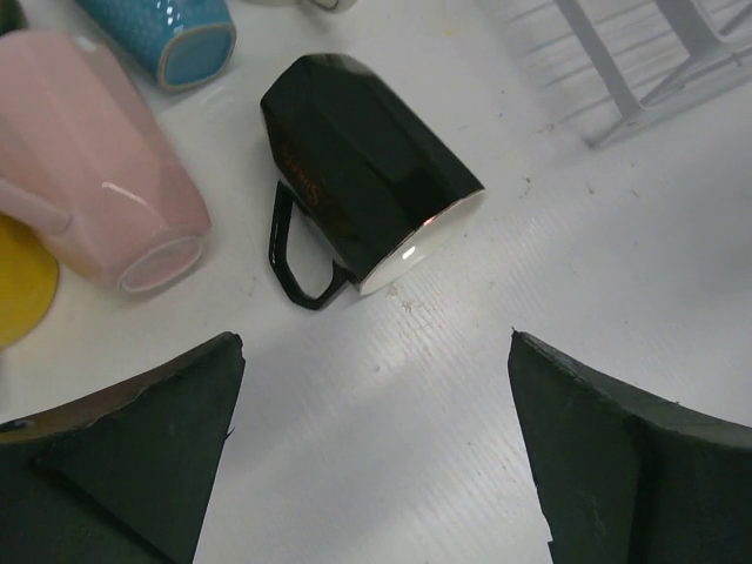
Query: Estimate how far the blue mug at pixel 179,40 sits to the left or right of the gripper tips. Answer in inches. Answer in a sentence.
Result: For the fingers to line up with the blue mug at pixel 179,40, the hand should shift 4.2 inches left.
Query: Gripper pointing at the pink mug at pixel 92,175 with under 2 inches of offset from its axis?
Result: no
Query: 2 inches forward along the gripper axis — would that still leave it short of the black mug at pixel 384,190?
Result: yes
Query: For this image, determine the depth of the pink mug at pixel 92,175. Answer in inches. Answer in a sentence.
Result: Along the camera's viewing axis, the pink mug at pixel 92,175 is 7.8 inches out.
Query: What's the range from the camera to the blue mug at pixel 179,40? Answer in inches. Answer in a sentence.
Result: Along the camera's viewing axis, the blue mug at pixel 179,40 is 9.5 inches out.
Query: Which side of the fingers is the black mug at pixel 384,190 on, and how far over? Answer in inches. Answer in a sentence.
Result: Lining my fingers up with the black mug at pixel 384,190 takes a sideways move of 0.1 inches right.
